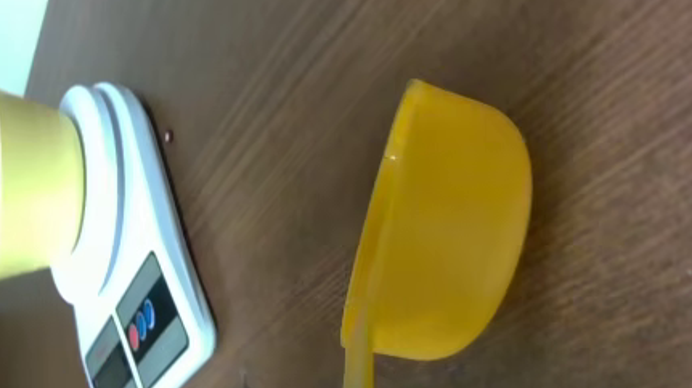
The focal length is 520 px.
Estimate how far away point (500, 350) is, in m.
0.141
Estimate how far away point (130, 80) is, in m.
0.364
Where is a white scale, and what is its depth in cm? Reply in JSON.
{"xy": [126, 276], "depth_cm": 29.6}
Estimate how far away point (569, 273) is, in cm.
12.7
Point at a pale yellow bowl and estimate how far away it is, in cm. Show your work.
Position in the image: (29, 159)
Edges: (28, 101), (28, 271)
Apparent size = 271 - 101 = 170 px
Real size ≈ 9.9 cm
Depth = focal length × real size / apparent size = 520 × 9.9 / 170 = 30.3 cm
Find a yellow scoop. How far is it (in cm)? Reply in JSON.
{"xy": [450, 202], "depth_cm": 11.5}
